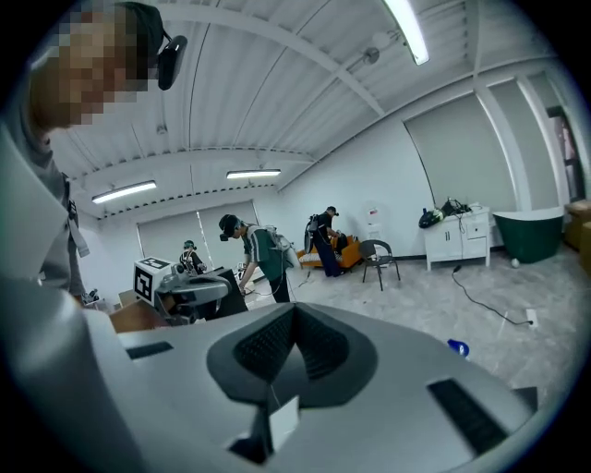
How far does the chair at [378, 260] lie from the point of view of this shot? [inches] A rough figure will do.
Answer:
The chair at [378, 260] sits about 76 inches away.
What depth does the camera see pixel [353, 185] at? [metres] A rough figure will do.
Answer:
Close to 2.75 metres.
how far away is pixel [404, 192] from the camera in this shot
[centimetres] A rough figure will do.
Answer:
204 centimetres from the camera.
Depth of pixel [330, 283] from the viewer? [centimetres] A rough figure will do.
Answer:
Around 252 centimetres.
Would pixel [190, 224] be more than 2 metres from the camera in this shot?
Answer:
yes
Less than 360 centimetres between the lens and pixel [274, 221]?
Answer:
no
